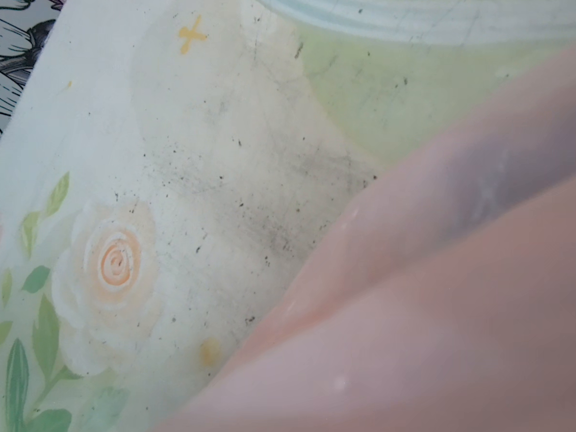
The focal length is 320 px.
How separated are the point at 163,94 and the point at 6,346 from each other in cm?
18.7

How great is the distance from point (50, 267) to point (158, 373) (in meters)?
0.115

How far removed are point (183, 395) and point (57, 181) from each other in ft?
0.565

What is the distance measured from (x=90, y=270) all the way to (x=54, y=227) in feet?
0.167

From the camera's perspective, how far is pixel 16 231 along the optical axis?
0.262m

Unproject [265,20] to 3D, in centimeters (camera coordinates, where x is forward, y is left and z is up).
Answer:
(18.6, 1.0, 9.7)

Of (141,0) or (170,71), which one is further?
(141,0)

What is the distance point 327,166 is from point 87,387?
0.176 meters

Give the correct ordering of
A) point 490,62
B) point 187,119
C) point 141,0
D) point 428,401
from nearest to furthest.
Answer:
1. point 428,401
2. point 490,62
3. point 187,119
4. point 141,0

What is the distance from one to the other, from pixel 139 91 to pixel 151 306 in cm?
12.8

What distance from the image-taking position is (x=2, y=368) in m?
0.237

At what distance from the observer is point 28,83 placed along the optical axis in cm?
29.7

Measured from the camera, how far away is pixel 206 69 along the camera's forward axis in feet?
0.659

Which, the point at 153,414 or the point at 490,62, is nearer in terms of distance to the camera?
the point at 490,62

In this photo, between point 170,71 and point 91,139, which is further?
point 91,139

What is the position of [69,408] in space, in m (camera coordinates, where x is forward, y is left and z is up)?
(0.197, 0.122, -0.103)

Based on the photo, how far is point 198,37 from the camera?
0.689 ft

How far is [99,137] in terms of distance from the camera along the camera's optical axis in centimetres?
23.6

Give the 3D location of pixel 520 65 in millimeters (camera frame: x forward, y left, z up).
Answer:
(116, -89, 54)

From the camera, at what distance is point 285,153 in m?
0.161

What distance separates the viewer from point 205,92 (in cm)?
19.7

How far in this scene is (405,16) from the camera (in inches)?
5.70

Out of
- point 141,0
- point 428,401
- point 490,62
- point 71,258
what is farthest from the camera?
point 141,0
